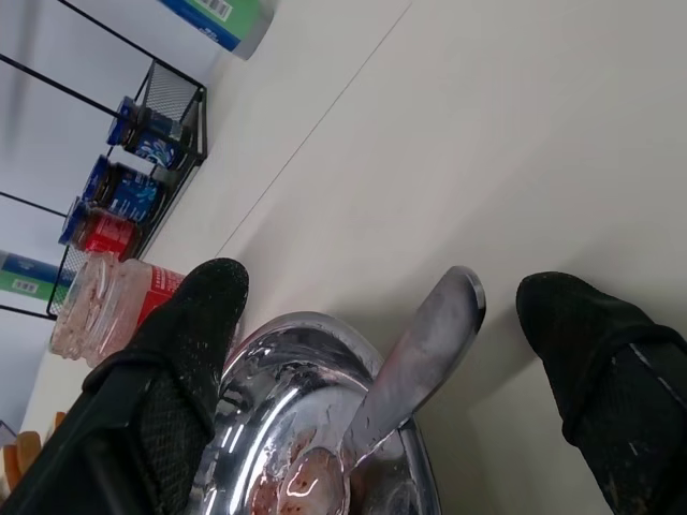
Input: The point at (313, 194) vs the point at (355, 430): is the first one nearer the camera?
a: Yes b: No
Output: b
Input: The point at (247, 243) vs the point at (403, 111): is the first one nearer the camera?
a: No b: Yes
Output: a
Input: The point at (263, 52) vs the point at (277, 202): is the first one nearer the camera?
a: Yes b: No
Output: b
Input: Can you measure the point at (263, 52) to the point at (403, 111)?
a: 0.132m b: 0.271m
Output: b
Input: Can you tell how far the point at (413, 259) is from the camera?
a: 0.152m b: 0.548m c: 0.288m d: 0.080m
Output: a
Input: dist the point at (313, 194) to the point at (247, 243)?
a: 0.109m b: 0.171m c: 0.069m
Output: c
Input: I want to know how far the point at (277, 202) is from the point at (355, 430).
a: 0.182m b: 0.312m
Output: a
